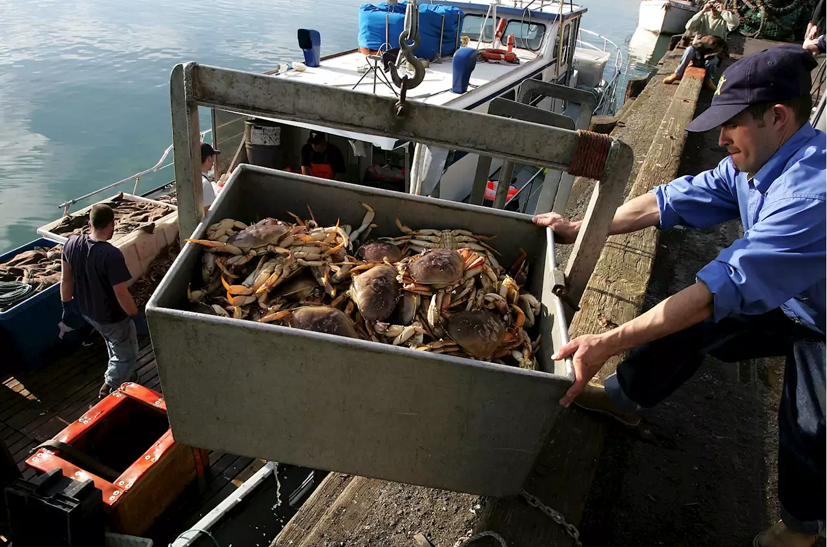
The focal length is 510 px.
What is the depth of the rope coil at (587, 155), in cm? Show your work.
Edge pixels: (595, 132), (584, 177)
True span ~ 17.1 cm
Apparent span = sqrt((595 - 584)**2 + (177 - 132)**2) = 46 px
Depth = focal length * true span / apparent span = 510 * 17.1 / 46 = 189.6 cm
